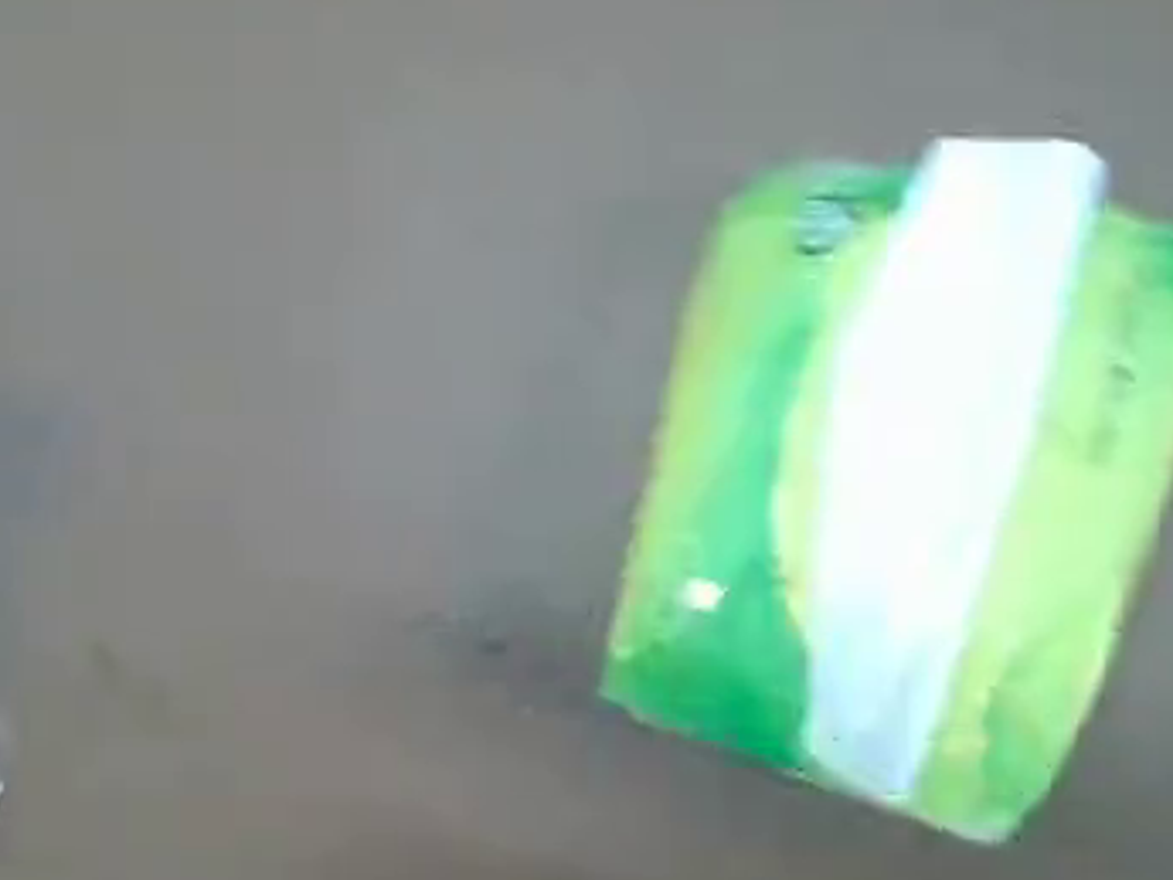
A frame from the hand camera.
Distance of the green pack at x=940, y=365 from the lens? It's 25.8 cm away.
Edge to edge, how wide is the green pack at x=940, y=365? 10.7 cm, roughly.
